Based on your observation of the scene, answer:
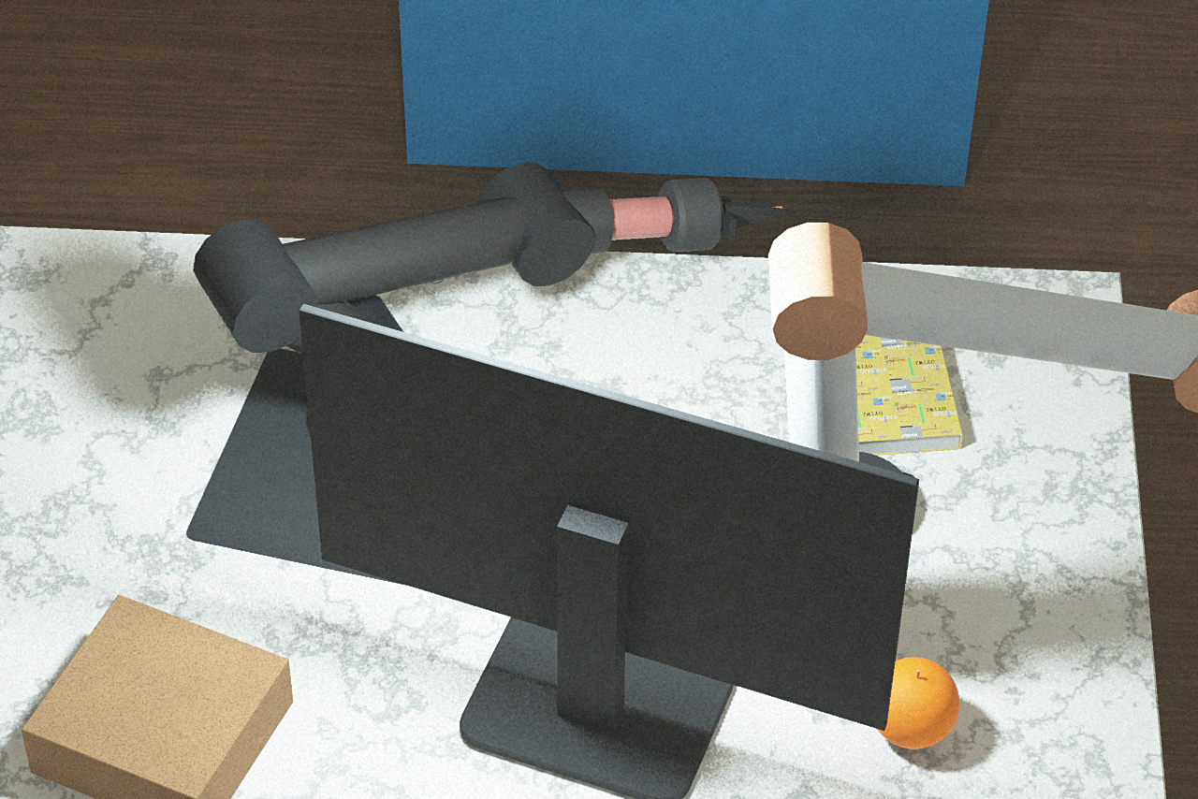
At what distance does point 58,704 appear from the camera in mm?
2742

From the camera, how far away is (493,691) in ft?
9.262

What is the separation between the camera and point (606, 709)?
2.771 m

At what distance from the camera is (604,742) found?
109.70 inches

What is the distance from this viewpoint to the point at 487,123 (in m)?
4.210

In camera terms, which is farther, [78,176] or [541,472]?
[78,176]

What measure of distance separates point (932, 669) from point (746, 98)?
1.532 m

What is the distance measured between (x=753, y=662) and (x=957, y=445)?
0.453m

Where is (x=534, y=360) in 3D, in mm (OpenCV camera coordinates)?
(-65, -39, 3115)

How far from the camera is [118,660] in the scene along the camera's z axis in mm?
2775

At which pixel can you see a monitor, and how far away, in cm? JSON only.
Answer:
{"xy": [606, 550], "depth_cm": 260.4}

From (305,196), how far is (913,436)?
1442 mm

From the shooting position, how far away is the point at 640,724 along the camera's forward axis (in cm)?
280.0

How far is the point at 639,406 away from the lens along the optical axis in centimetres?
249.7

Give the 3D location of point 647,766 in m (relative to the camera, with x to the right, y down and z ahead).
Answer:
(0.043, 0.329, 2.769)

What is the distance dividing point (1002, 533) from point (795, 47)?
49.90 inches

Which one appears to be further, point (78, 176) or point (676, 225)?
point (78, 176)

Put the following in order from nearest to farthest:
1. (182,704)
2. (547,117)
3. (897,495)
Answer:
(897,495)
(182,704)
(547,117)
